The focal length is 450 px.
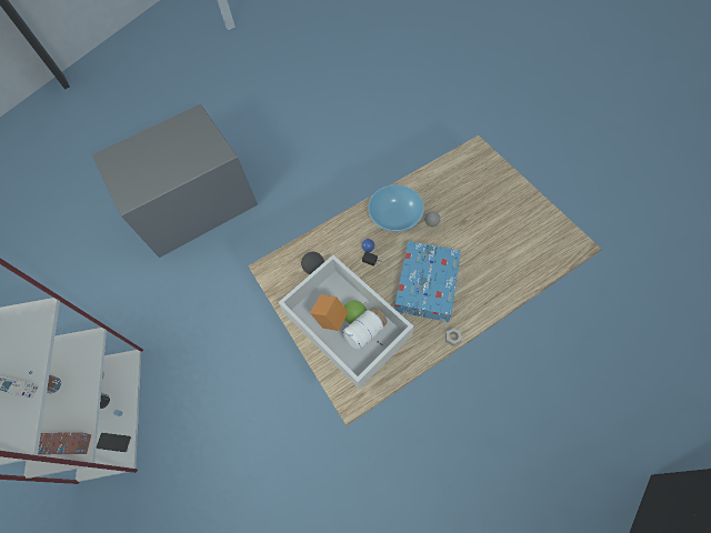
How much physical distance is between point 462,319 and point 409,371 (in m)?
0.207

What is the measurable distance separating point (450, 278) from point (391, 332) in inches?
8.56

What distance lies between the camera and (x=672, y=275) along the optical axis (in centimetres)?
226.2

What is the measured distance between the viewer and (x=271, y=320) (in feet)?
7.435

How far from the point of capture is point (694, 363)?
205.7 centimetres

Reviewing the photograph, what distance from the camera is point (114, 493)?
1.934 metres

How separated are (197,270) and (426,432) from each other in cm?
143.2

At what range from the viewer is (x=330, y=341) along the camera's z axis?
121.0 centimetres

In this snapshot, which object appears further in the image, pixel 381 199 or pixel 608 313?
pixel 608 313

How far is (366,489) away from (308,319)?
1035mm

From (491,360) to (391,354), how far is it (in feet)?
3.641

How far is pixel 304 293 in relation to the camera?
125.7 cm

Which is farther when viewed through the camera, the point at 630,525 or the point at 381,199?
the point at 630,525

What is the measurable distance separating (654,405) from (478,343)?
0.789m

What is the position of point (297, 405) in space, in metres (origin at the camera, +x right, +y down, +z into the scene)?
(-0.267, 0.639, 2.064)

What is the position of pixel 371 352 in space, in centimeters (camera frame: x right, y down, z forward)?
(4.3, 22.8, 119.0)

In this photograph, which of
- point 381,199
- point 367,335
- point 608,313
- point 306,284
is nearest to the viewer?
point 367,335

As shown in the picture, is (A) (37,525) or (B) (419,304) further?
(A) (37,525)

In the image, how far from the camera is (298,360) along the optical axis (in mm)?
2163

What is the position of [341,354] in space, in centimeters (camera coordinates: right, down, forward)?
(-3.7, 23.4, 119.2)

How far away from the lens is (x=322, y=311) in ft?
3.667

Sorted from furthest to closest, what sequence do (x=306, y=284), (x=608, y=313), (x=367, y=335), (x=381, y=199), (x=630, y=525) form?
(x=608, y=313) → (x=630, y=525) → (x=381, y=199) → (x=306, y=284) → (x=367, y=335)

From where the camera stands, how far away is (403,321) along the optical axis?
1150mm
